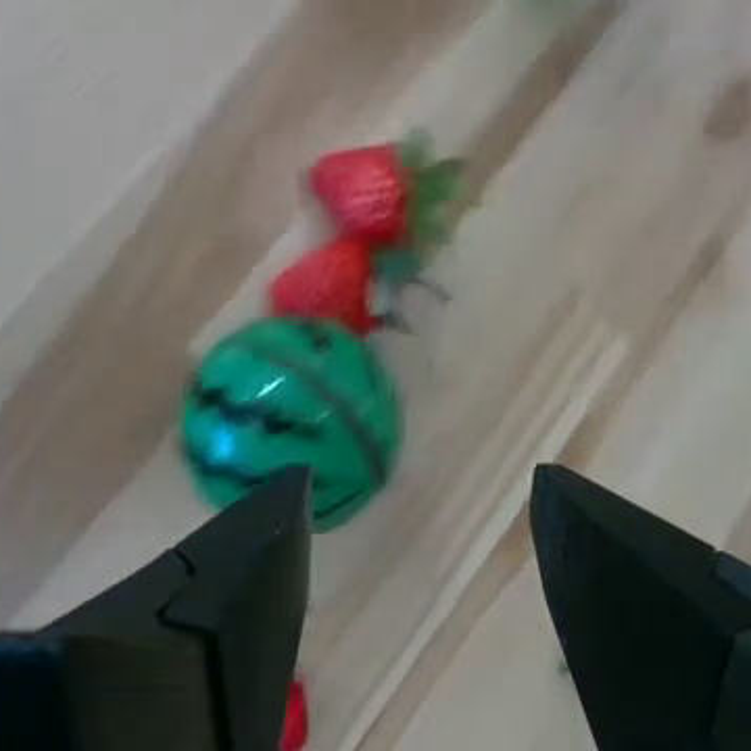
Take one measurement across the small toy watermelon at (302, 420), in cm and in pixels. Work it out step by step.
Physical size ≈ 5.8 cm
Edge pixels: (185, 392), (398, 444)
Size in pixels = sqrt((398 - 185)^2 + (444 - 392)^2) = 219 px
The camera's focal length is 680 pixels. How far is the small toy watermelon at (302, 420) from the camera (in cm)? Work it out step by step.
Distance from the camera = focal length * physical size / size in pixels = 680 * 5.8 / 219 = 18.0 cm
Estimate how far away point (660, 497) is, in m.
0.280
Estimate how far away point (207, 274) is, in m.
0.213
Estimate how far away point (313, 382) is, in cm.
16.9
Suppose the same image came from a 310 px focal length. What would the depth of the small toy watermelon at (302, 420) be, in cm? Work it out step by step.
Distance from the camera = focal length * physical size / size in pixels = 310 * 5.8 / 219 = 8.2 cm
